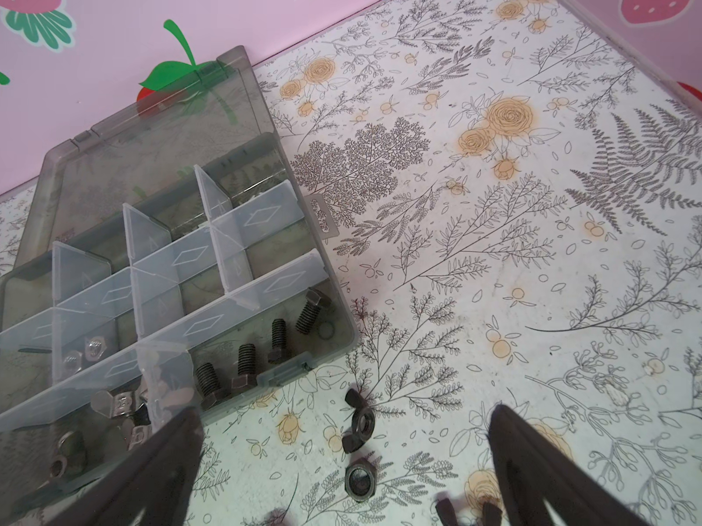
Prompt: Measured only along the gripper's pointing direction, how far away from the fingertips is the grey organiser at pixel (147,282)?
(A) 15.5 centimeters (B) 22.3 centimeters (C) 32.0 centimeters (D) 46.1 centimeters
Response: A

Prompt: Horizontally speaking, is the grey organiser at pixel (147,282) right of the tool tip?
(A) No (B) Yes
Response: A

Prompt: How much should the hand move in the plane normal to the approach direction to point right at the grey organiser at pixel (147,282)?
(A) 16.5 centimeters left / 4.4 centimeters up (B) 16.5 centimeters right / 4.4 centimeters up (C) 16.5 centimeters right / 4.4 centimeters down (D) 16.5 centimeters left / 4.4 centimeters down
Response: D

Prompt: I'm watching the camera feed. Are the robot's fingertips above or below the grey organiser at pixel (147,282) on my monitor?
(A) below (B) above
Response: A

